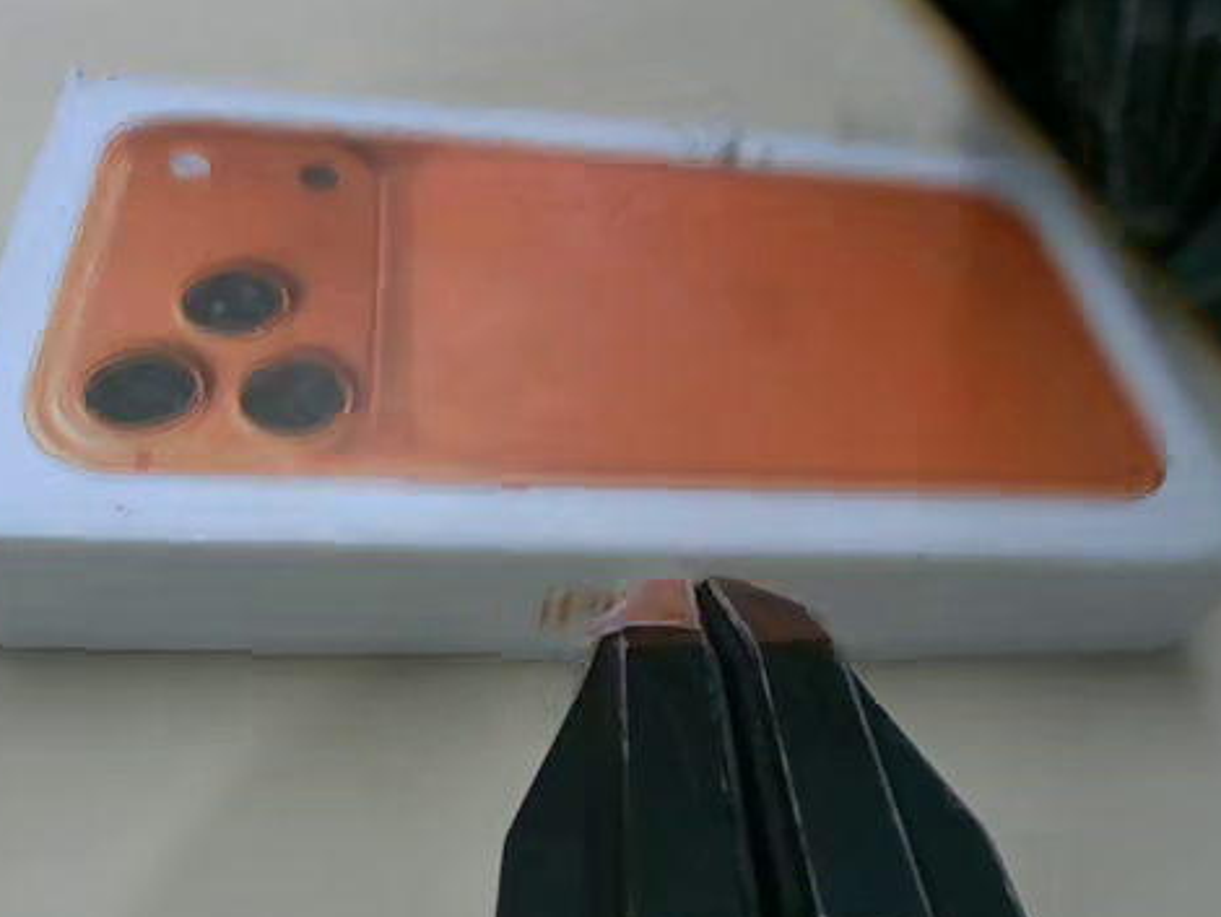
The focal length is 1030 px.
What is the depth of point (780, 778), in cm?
6.5
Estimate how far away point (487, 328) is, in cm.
12.9
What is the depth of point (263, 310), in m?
0.126
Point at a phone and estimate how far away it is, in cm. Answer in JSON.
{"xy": [287, 302], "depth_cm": 12.7}
